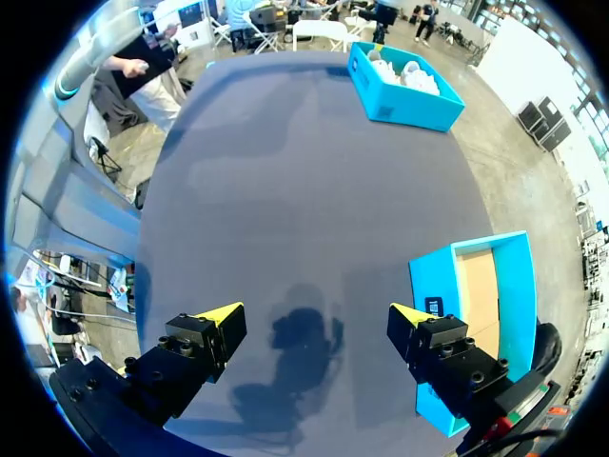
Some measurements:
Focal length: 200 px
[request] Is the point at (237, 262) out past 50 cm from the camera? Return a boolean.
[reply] false
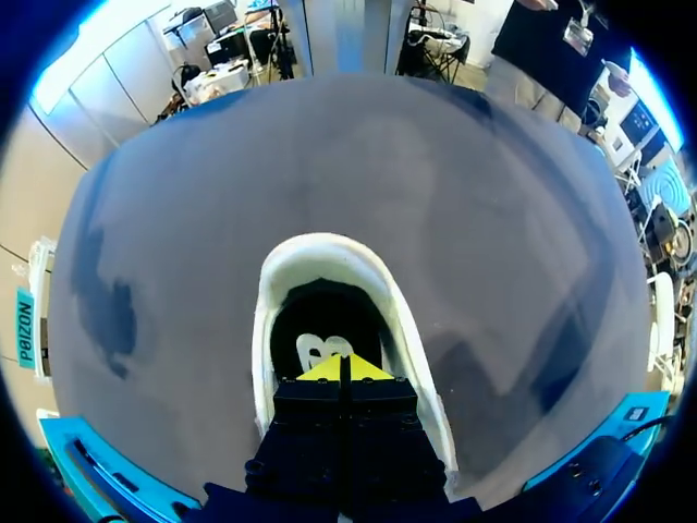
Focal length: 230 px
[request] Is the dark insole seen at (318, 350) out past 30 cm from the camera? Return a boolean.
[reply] false
